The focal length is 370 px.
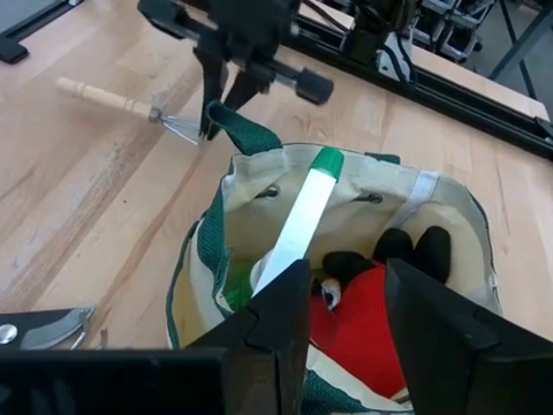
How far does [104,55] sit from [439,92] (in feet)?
1.521

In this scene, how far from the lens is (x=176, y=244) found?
326 millimetres

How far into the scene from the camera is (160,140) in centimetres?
39.2

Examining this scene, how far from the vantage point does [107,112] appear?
397 millimetres

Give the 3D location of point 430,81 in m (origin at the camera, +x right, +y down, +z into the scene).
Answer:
(0.243, -0.200, 0.570)

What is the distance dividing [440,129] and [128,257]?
45.0 centimetres

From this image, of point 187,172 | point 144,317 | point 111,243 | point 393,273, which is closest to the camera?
point 393,273

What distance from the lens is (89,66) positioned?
0.431m

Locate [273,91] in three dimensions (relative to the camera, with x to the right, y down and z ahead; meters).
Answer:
(-0.003, -0.150, 0.487)

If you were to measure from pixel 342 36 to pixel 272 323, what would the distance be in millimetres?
583

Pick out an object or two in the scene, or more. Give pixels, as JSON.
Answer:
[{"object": "green-tipped white stick", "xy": [307, 213]}]

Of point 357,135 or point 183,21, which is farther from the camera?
point 357,135

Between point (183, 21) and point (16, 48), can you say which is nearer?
point (183, 21)

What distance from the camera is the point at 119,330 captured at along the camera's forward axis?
27.7 cm

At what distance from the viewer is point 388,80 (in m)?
0.548

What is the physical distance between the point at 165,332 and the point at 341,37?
488 mm

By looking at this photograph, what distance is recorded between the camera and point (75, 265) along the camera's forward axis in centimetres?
29.7

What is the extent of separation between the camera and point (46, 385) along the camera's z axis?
3.8 cm
